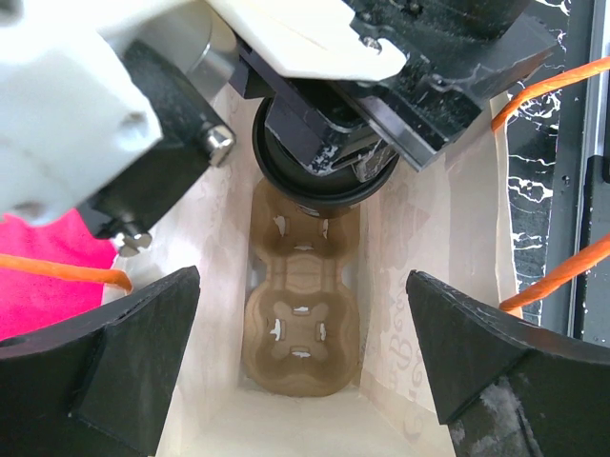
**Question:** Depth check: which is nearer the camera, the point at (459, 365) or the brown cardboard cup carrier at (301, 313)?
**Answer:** the point at (459, 365)

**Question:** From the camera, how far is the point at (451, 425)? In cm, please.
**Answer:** 10.5 centimeters

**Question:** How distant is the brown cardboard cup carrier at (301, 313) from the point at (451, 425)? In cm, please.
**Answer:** 26.6 centimeters

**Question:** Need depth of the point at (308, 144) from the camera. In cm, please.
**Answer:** 9.4 centimeters

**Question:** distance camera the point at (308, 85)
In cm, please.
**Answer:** 8.9 centimeters

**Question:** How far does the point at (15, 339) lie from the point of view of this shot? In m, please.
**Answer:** 0.076 meters

